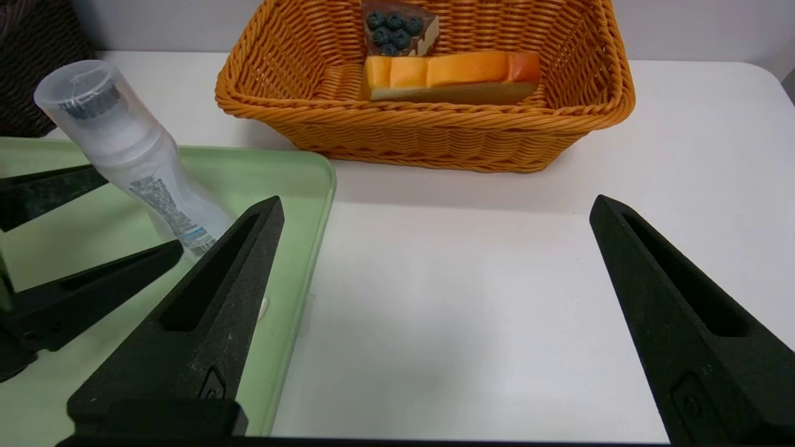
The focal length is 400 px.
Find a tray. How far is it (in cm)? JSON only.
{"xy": [97, 228], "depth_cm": 33.7}
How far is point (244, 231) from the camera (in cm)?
9.9
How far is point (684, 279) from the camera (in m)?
0.084
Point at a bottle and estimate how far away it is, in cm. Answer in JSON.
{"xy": [84, 95], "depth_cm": 18.9}
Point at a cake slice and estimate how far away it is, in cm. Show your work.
Pixel: (401, 27)
Edge pixels: (364, 28), (439, 28)
Size in the image = 439 - 364 = 75 px
Physical size: about 6.8 cm
Depth = focal length * physical size / size in the image = 400 * 6.8 / 75 = 36.3 cm
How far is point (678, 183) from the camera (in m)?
0.331
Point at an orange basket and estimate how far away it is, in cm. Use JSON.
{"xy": [290, 73], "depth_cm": 37.8}
